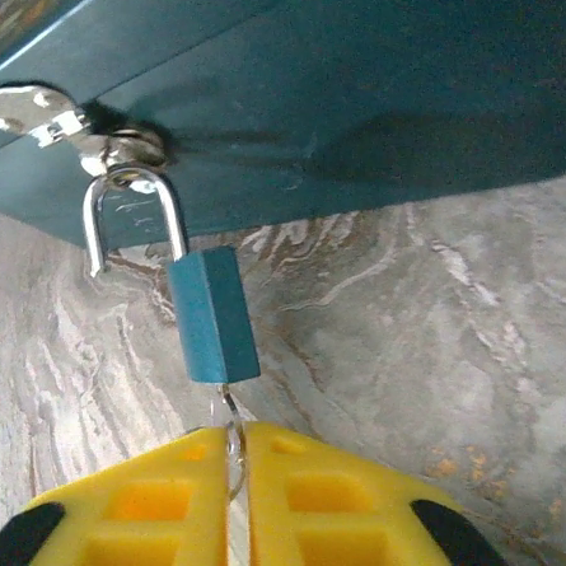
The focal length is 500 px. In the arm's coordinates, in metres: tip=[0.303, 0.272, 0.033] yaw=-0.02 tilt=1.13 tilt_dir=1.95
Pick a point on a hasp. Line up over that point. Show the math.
Hasp: at (59, 121)
Where the gripper would land: (288, 460)
Error right in the picture: about -0.005 m
Error up in the picture: about 0.053 m
Picture right, in the arm's axes = (cos(yaw), sin(yaw)) = (cos(-0.02), sin(-0.02)) = (1.000, -0.020)
Picture up, in the arm's axes = (-sin(yaw), cos(yaw)) = (0.020, 1.000)
Move = error right * picture right + error up * picture up = -0.005 * (1.000, -0.020) + 0.053 * (0.020, 1.000) = (-0.004, 0.053) m
New position = tip + move = (0.303, 0.272) + (-0.004, 0.053) = (0.299, 0.325) m
Length of the move = sqrt((-0.004)^2 + 0.053^2) = 0.053 m
Lined up before the move (within 0.02 m)? 0.053 >= 0.02, so no
